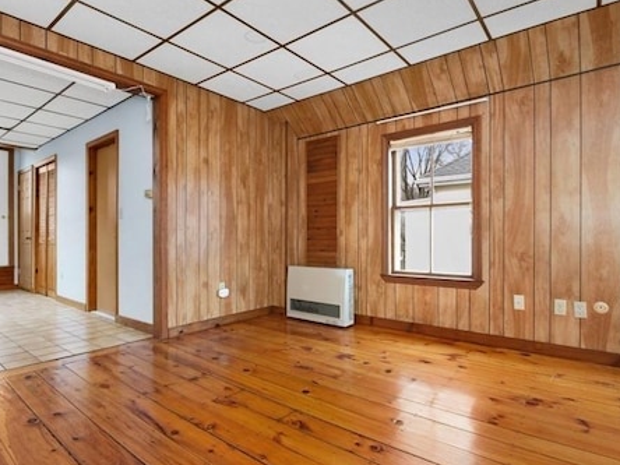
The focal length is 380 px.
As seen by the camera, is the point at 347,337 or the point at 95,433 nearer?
the point at 95,433

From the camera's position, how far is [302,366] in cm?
280

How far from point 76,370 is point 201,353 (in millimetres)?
916

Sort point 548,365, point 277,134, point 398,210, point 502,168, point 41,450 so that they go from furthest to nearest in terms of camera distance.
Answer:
point 277,134
point 398,210
point 502,168
point 548,365
point 41,450

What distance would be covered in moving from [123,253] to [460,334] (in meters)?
3.60

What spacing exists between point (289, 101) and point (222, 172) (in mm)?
1139

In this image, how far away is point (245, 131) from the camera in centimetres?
447

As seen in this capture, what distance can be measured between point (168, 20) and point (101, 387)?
258 centimetres

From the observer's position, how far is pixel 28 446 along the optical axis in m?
1.63

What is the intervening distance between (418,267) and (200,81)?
118 inches

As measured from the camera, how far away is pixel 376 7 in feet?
8.75

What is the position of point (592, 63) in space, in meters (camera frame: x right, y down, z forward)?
(2.12, -1.27, 3.02)

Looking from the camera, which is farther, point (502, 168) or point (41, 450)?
point (502, 168)

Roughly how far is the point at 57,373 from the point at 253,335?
5.45ft

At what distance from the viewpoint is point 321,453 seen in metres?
1.65

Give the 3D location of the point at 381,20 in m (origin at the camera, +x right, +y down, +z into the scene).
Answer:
(0.51, -1.52, 2.81)

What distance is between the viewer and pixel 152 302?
3.67 meters

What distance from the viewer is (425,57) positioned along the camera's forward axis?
340 cm

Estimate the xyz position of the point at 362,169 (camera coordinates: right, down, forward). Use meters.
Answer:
(0.58, -0.70, 4.31)

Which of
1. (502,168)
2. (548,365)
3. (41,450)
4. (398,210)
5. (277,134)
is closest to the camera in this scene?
(41,450)

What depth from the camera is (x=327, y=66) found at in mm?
3532

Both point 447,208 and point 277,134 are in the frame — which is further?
point 277,134

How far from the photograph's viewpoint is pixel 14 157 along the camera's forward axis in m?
6.80
